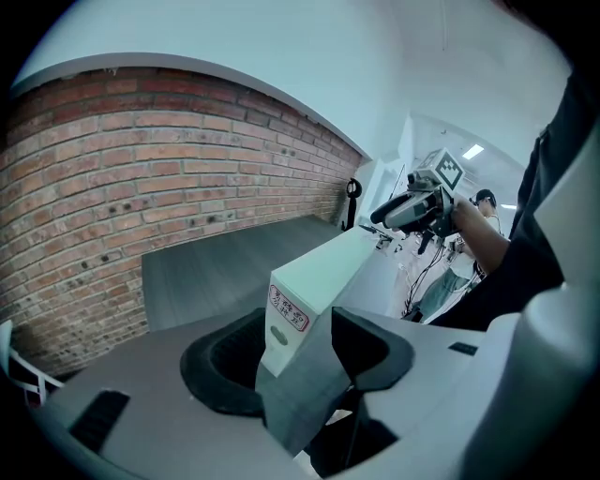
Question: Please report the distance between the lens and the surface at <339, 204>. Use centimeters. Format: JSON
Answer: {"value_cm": 162.4}

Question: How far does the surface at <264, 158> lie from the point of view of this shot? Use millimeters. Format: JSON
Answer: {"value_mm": 658}

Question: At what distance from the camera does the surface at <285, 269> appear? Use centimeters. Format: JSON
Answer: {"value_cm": 11.1}

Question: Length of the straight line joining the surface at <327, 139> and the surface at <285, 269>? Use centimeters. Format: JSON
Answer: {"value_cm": 112.1}

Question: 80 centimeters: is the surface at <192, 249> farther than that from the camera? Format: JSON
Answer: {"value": false}

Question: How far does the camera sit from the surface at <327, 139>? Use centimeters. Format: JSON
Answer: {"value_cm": 90.6}

